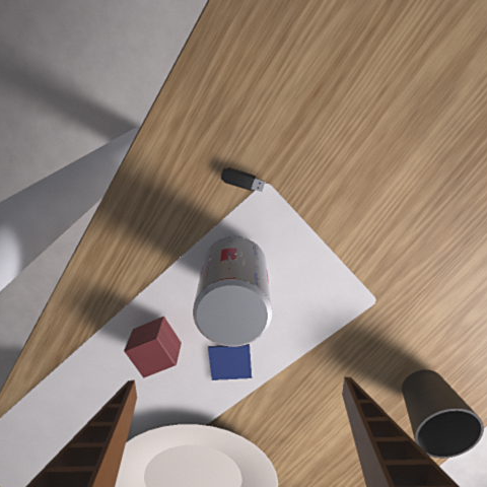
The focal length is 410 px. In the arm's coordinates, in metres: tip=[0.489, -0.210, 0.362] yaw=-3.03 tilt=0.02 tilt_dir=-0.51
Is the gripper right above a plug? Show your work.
Plug: at (241, 180)
Spot straight below the gripper: (243, 184)
Offset right in the picture ≈ -0.002 m
Offset up in the picture ≈ 0.004 m
Picture right, in the arm's axes = (cos(yaw), sin(yaw)) = (cos(-3.03), sin(-3.03)) = (-0.994, -0.111)
Picture up, in the arm's axes = (-sin(yaw), cos(yaw)) = (0.111, -0.994)
Move = offset right · picture right + offset up · picture up = -0.002 · (-0.994, -0.111) + 0.004 · (0.111, -0.994) = (0.002, -0.004) m
Goal = tip + move = (0.489, -0.210) + (0.002, -0.004) = (0.491, -0.214) m
Length of the move = √(0.002² + (-0.004)²) = 0.004 m
Lined up (within 0.02 m)? 0.004 < 0.02, so yes
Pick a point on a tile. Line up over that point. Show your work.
Tile: at (229, 362)
Spot straight below the gripper: (243, 184)
Offset right in the picture ≈ -0.019 m
Offset up in the picture ≈ -0.240 m
Picture right, in the arm's axes = (cos(yaw), sin(yaw)) = (cos(-3.03), sin(-3.03)) = (-0.994, -0.111)
Picture up, in the arm's axes = (-sin(yaw), cos(yaw)) = (0.111, -0.994)
Move = offset right · picture right + offset up · picture up = -0.019 · (-0.994, -0.111) + (-0.240) · (0.111, -0.994) = (-0.008, 0.241) m
Goal = tip + move = (0.489, -0.210) + (-0.008, 0.241) = (0.481, 0.031) m
Length of the move = √((-0.008)² + 0.241²) = 0.241 m
Lined up before the move (within 0.02 m)? 0.241 ≥ 0.02, so no
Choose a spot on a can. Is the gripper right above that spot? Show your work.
Can: at (233, 293)
Spot straight below the gripper: (243, 184)
Offset right in the picture ≈ -0.008 m
Offset up in the picture ≈ -0.074 m
Picture right, in the arm's axes = (cos(yaw), sin(yaw)) = (cos(-3.03), sin(-3.03)) = (-0.994, -0.111)
Picture up, in the arm's axes = (-sin(yaw), cos(yaw)) = (0.111, -0.994)
Move = offset right · picture right + offset up · picture up = -0.008 · (-0.994, -0.111) + (-0.074) · (0.111, -0.994) = (0.000, 0.074) m
Goal = tip + move = (0.489, -0.210) + (0.000, 0.074) = (0.489, -0.136) m
Length of the move = √(0.000² + 0.074²) = 0.074 m
Lined up (within 0.02 m)? 0.074 ≥ 0.02, so no
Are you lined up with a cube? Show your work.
Cube: at (153, 347)
Spot straight below the gripper: (243, 184)
Offset right in the picture ≈ -0.104 m
Offset up in the picture ≈ -0.184 m
Picture right, in the arm's axes = (cos(yaw), sin(yaw)) = (cos(-3.03), sin(-3.03)) = (-0.994, -0.111)
Picture up, in the arm's axes = (-sin(yaw), cos(yaw)) = (0.111, -0.994)
Move = offset right · picture right + offset up · picture up = -0.104 · (-0.994, -0.111) + (-0.184) · (0.111, -0.994) = (0.083, 0.194) m
Goal = tip + move = (0.489, -0.210) + (0.083, 0.194) = (0.572, -0.016) m
Length of the move = √(0.083² + 0.194²) = 0.211 m
Lined up (within 0.02 m)? 0.211 ≥ 0.02, so no
